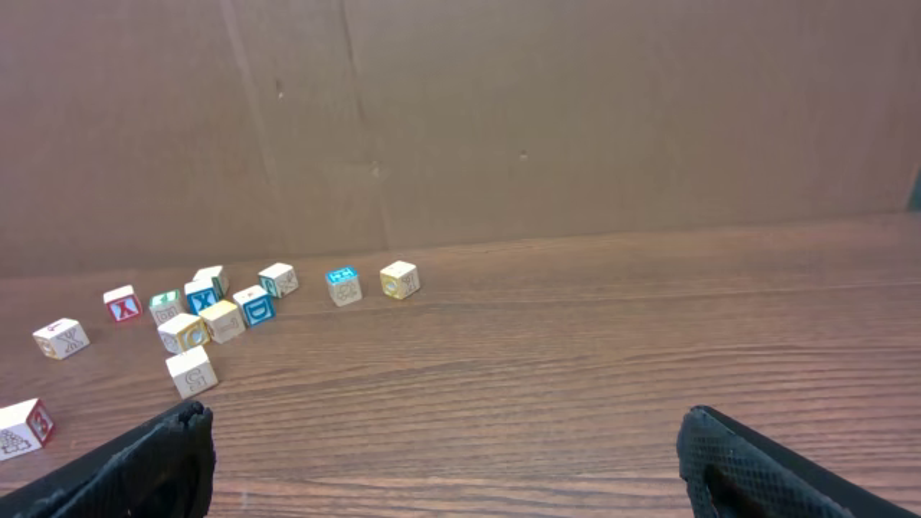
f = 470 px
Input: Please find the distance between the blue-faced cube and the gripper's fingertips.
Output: 431 millimetres
